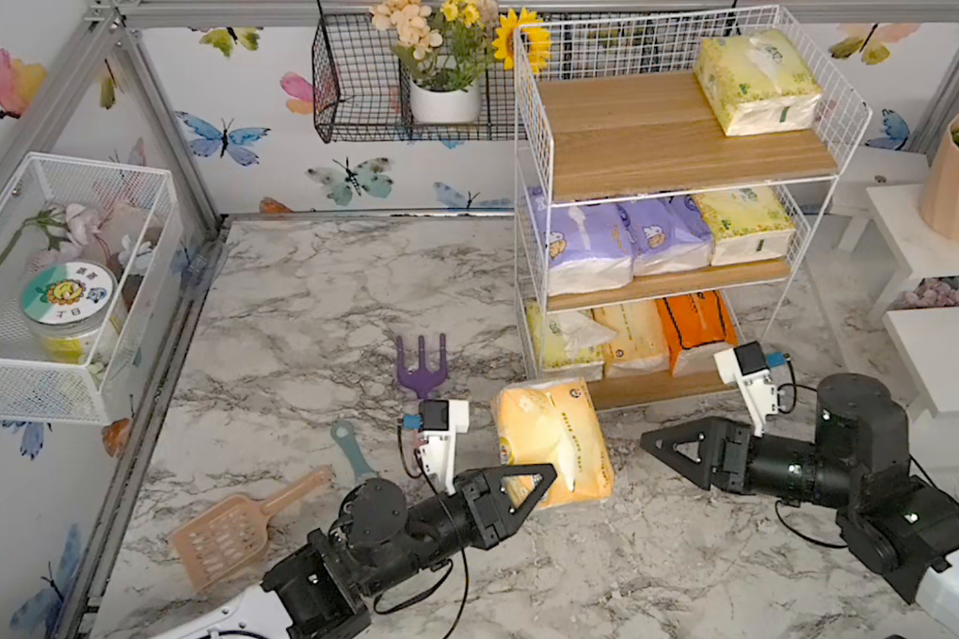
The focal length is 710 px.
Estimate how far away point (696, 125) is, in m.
0.750
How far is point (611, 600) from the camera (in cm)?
84.0
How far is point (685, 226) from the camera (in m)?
0.813
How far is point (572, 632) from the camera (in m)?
0.818
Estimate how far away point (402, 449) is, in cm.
67.6
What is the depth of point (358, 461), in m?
0.949
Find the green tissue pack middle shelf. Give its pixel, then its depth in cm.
(757, 225), 80.1 cm
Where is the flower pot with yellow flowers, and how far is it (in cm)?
(440, 43), 86.7 cm
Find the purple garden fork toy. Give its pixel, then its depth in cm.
(423, 380), 102.9 cm
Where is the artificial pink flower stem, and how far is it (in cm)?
(69, 230), 76.5 cm
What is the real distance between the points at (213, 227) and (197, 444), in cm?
43.6
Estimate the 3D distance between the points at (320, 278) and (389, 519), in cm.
65.4
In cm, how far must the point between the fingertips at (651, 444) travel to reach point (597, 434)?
5.8
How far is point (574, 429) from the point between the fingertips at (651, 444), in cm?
8.4
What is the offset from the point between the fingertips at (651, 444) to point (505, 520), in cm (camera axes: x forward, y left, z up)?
-6.7, 14.8, -5.6
